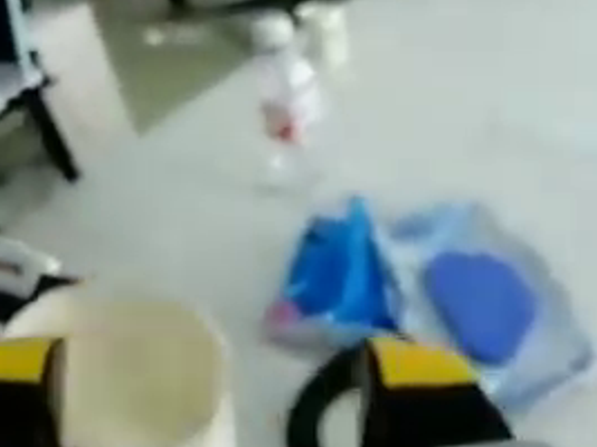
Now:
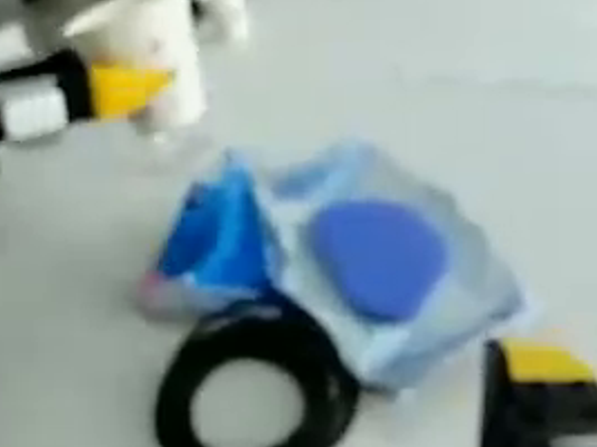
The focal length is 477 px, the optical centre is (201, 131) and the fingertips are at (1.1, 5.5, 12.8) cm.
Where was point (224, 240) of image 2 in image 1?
[353, 279]
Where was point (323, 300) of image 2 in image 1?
[439, 341]
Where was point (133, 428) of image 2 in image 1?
[265, 444]
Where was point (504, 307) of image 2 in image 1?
[580, 359]
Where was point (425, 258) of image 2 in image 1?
[519, 310]
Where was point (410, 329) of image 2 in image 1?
[508, 373]
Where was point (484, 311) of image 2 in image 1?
[565, 361]
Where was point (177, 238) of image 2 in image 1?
[301, 268]
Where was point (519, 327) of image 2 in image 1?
[591, 378]
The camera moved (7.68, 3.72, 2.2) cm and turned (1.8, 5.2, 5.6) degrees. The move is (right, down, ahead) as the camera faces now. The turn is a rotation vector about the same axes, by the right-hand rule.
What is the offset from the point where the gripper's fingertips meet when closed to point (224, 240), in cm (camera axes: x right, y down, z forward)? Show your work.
In image 1: (353, 279)
Lens distortion: too large to triangulate
Depth ~ 30.5 cm
Right of the camera = (x - centre x) * depth / focal length = (224 - 201) * 30.5 / 477 = 1.5 cm
Down from the camera = (y - centre y) * depth / focal length = (240 - 131) * 30.5 / 477 = 7.0 cm
Offset = (right, down, depth) - fingertips = (1.5, 7.0, 30.5) - (1.1, 5.5, 12.8) = (0.4, 1.5, 17.7) cm
If I closed now, would that point be between the fingertips? no
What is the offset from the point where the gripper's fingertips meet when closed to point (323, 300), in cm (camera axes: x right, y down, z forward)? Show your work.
In image 1: (439, 341)
Lens distortion: too large to triangulate
Depth ~ 26.0 cm
Right of the camera ~ 7.1 cm
Down from the camera ~ 9.9 cm
Offset = (right, down, depth) - fingertips = (7.1, 9.9, 26.0) - (1.1, 5.5, 12.8) = (6.0, 4.4, 13.2) cm
If I closed now, would that point be between the fingertips? no
